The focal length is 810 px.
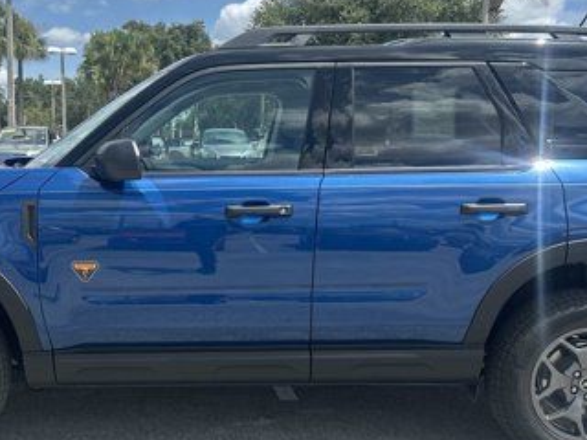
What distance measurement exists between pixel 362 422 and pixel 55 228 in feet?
6.26

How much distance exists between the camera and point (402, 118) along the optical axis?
3716 millimetres

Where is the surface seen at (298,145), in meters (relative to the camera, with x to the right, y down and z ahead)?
(0.02, -0.33, 3.64)

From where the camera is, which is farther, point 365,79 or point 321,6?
point 321,6

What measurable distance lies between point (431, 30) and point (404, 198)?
936 millimetres

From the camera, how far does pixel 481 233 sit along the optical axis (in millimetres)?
3594

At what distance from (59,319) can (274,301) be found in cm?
94

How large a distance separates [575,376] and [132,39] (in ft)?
165

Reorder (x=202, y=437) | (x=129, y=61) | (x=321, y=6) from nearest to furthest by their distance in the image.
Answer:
(x=202, y=437) < (x=321, y=6) < (x=129, y=61)

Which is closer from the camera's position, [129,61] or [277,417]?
[277,417]

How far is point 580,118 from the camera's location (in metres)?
3.79

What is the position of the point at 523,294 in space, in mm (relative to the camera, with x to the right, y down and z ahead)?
(1036, 337, 3786)

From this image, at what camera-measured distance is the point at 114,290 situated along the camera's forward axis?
345 centimetres

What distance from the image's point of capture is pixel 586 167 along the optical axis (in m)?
3.72

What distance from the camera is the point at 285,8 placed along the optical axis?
3179cm

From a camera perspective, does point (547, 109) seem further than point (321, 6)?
No

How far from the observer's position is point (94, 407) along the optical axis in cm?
431

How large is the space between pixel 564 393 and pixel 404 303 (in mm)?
869

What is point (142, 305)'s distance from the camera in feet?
11.4

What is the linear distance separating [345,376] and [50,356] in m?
1.32

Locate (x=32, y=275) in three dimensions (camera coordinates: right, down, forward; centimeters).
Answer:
(-113, 24, 342)

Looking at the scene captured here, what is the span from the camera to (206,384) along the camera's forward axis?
3617 millimetres

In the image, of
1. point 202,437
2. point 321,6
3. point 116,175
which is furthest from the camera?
point 321,6
